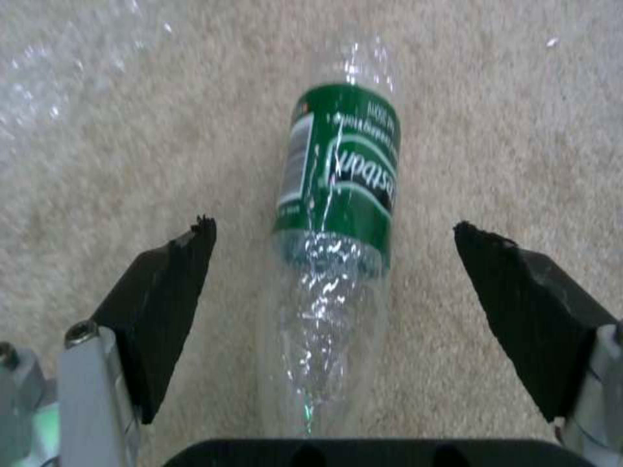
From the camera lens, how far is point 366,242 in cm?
12.6

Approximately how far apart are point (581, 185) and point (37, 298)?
0.339 m

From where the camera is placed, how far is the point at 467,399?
0.173 metres

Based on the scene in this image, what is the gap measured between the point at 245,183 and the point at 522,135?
199mm

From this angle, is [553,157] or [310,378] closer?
[310,378]

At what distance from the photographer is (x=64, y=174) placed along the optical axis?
17.4cm

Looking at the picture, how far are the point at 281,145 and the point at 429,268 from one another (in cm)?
10.7

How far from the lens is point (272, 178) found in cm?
19.1

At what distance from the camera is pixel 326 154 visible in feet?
0.429

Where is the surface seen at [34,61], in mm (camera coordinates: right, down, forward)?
(-167, -78, 189)

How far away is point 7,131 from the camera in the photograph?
176mm

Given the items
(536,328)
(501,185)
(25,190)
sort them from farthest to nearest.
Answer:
1. (501,185)
2. (25,190)
3. (536,328)

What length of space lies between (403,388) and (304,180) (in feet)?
0.337

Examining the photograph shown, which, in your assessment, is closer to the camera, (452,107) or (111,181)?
(111,181)

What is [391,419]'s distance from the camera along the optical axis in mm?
165

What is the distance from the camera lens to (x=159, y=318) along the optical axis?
0.085 meters

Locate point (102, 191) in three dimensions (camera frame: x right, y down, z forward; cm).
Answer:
(-11.7, -1.8, 17.5)

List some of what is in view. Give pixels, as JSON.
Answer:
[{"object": "clear bottle", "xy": [335, 214]}]
